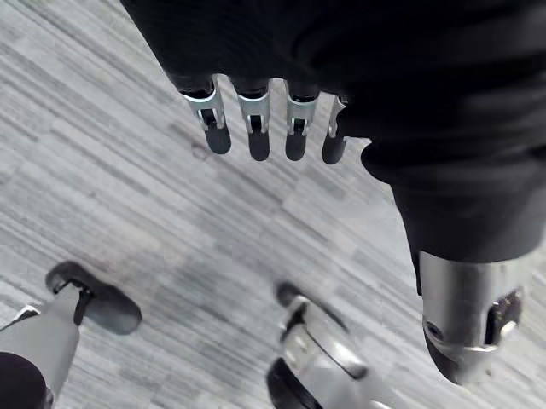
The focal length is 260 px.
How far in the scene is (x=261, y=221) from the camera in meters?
0.58

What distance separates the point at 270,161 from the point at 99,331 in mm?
503

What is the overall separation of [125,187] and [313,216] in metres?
0.41

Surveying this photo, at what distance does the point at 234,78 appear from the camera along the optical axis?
0.11m

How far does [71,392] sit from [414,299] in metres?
0.80

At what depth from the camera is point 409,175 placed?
0.213 ft

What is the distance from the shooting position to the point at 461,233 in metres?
0.07

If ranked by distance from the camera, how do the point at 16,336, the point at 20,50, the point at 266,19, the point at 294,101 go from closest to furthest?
the point at 266,19 → the point at 294,101 → the point at 16,336 → the point at 20,50

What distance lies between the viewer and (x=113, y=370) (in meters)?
0.53

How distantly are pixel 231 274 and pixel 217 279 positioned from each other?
33 mm

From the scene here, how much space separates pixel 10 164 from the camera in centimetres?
47.3

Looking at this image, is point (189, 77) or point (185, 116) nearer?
point (189, 77)

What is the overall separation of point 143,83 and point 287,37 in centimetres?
58.4

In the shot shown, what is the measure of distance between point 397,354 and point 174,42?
768 millimetres

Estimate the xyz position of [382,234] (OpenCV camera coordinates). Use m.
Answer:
(0.256, 0.057, 0.637)

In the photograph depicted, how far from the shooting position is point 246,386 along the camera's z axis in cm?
57.4

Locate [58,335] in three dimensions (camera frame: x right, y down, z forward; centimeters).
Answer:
(-29.8, 16.6, 34.0)

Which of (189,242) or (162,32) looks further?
(189,242)

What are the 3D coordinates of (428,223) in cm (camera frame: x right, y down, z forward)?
(4.4, 0.3, 7.6)

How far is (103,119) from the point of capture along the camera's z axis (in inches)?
19.97

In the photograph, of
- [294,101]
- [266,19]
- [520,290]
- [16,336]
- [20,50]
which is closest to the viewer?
[266,19]

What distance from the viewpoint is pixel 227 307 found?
1.857 ft

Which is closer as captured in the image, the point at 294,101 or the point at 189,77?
the point at 189,77
